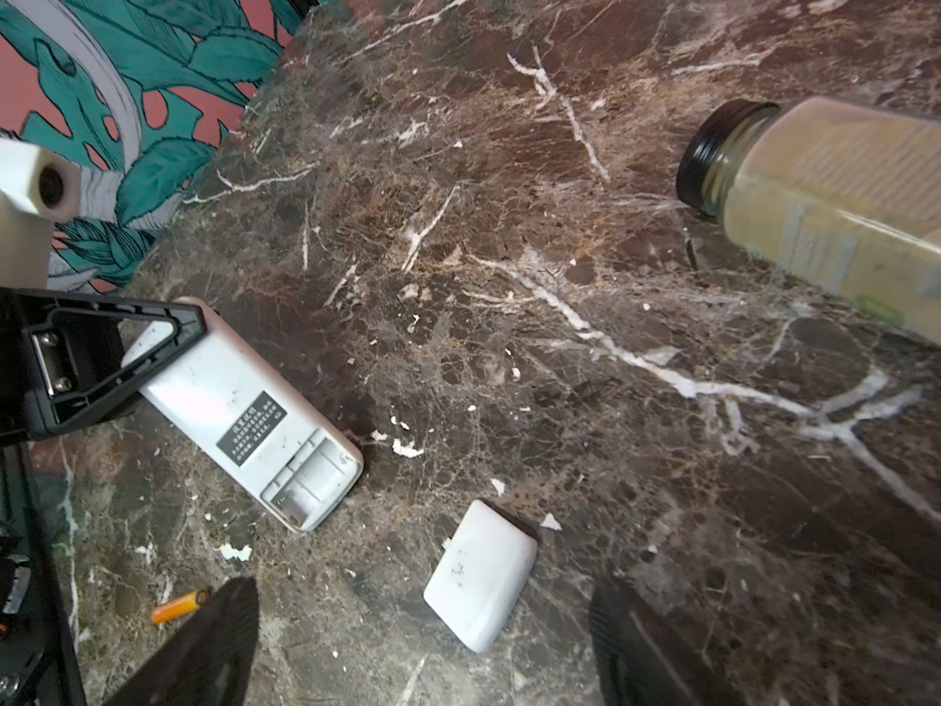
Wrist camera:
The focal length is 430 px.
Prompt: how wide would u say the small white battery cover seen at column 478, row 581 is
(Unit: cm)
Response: 3.7 cm

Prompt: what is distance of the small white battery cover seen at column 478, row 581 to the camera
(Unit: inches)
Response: 7.2 in

